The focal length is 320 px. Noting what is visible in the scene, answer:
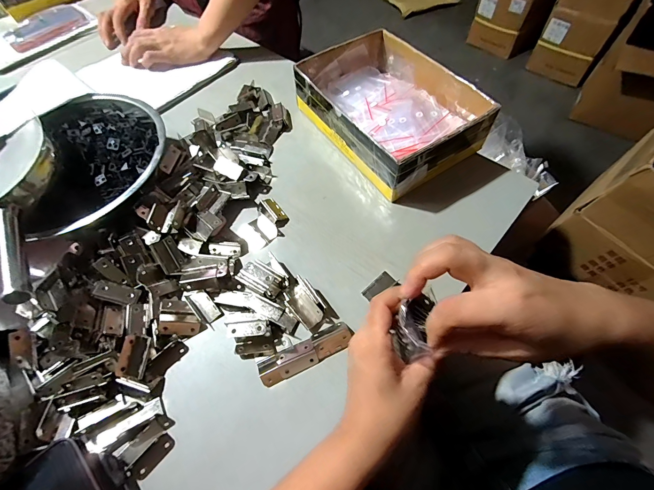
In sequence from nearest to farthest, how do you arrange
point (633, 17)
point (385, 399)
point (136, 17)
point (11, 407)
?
1. point (385, 399)
2. point (11, 407)
3. point (136, 17)
4. point (633, 17)

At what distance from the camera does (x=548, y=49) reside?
1.66 m

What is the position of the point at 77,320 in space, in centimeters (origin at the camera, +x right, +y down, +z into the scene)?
(-25.0, 7.6, 32.4)

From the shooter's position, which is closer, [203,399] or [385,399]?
[385,399]

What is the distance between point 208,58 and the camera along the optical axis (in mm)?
603

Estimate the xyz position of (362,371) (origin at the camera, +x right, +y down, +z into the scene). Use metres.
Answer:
(0.028, 0.101, 0.257)

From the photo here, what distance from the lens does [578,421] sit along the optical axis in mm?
430

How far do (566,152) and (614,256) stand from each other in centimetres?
134.2

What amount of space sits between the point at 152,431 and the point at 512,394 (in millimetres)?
433

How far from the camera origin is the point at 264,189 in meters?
0.46

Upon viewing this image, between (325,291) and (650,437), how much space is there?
585 mm

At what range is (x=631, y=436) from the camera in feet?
1.73

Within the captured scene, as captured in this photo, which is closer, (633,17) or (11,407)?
(11,407)

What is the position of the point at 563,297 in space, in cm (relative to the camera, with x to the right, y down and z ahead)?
(16.0, 3.5, 21.9)

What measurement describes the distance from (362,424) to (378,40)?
54.8cm

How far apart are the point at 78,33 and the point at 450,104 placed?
2.497 ft

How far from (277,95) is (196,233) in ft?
1.01

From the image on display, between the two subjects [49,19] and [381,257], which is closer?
[381,257]

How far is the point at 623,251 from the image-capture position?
53.1cm

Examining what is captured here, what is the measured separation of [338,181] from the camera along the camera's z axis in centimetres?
45.9

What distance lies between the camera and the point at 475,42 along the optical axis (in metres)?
1.95

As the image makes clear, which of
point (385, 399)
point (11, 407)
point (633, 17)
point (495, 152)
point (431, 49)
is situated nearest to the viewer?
point (385, 399)

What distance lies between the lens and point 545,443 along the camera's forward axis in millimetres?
404
